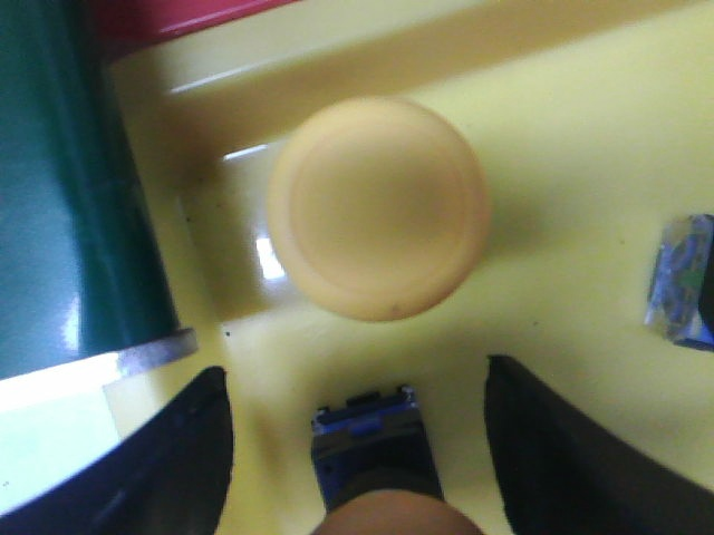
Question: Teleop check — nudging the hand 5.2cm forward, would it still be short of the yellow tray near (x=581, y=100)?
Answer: Yes.

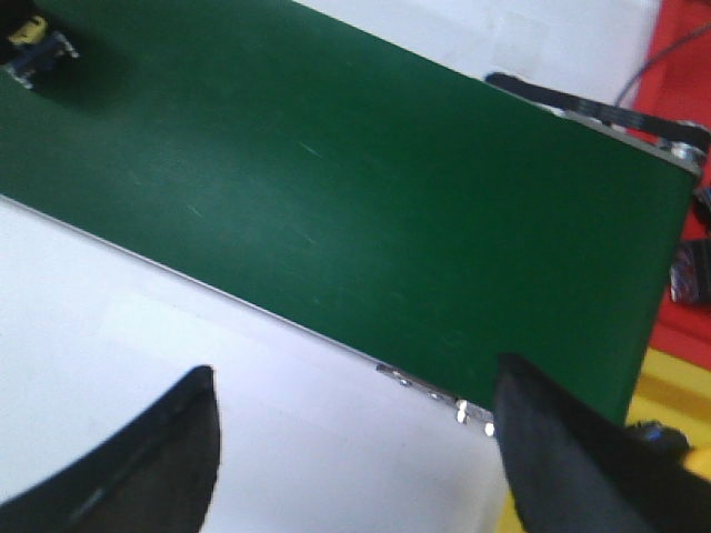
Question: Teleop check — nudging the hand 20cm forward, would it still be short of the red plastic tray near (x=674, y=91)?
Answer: Yes.

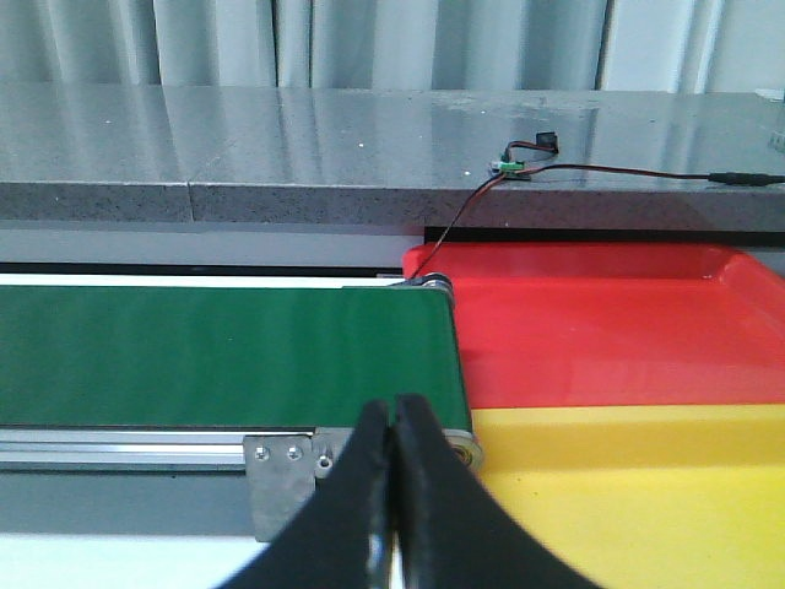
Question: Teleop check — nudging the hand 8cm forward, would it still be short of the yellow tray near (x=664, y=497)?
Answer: Yes.

